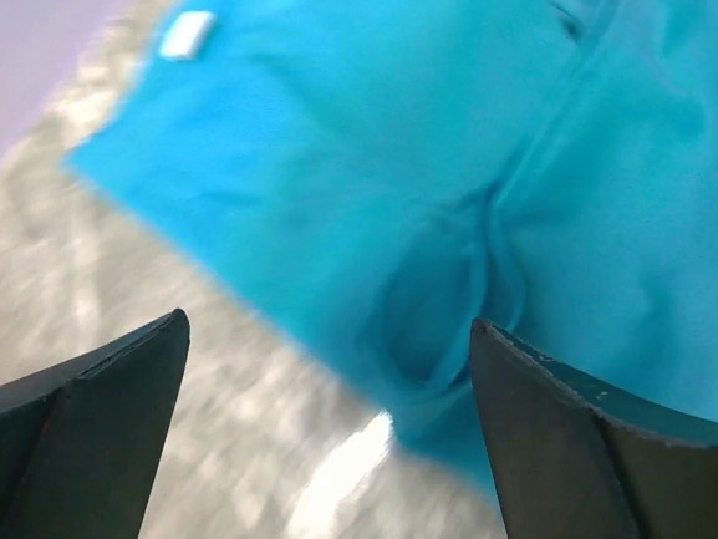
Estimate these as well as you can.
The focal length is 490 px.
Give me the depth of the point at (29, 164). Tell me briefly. About 29.0 cm.
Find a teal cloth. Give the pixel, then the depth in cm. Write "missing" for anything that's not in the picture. (448, 156), 21.4 cm
